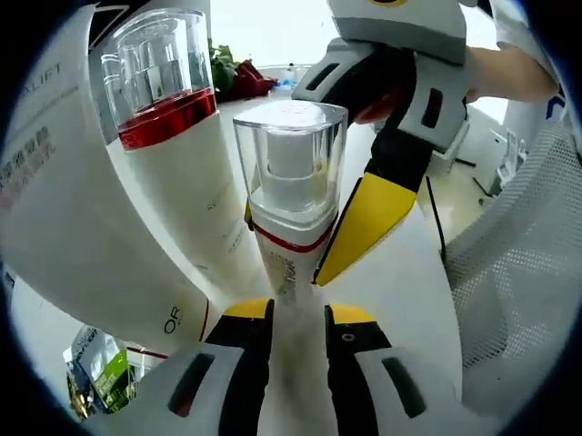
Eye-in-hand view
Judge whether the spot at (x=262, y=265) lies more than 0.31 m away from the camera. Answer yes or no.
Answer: no
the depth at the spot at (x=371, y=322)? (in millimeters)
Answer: 77 mm
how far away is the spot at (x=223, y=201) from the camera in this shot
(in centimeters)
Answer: 8.5 cm
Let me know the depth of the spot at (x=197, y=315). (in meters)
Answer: 0.082 m
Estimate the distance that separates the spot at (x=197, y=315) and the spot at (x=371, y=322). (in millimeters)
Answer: 87 mm
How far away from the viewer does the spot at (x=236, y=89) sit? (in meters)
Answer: 0.677 m
